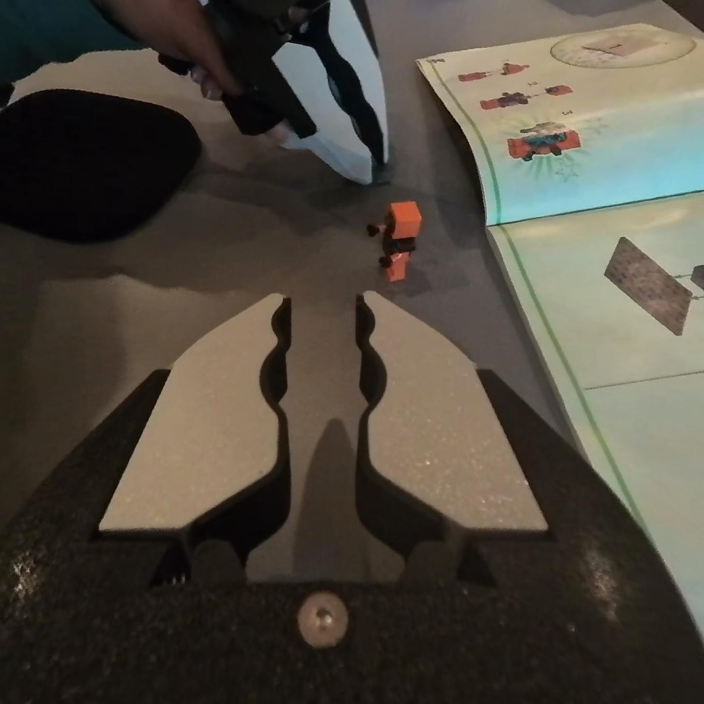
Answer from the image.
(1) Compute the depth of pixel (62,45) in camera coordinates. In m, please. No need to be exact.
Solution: 0.22 m
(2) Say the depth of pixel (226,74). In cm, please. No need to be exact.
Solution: 20 cm
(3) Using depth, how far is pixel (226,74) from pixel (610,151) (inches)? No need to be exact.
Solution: 8 in
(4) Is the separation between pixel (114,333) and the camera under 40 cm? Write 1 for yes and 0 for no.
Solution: 1
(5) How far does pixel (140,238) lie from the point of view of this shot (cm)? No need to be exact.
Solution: 25 cm
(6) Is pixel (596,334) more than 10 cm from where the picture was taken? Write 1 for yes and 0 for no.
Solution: 1
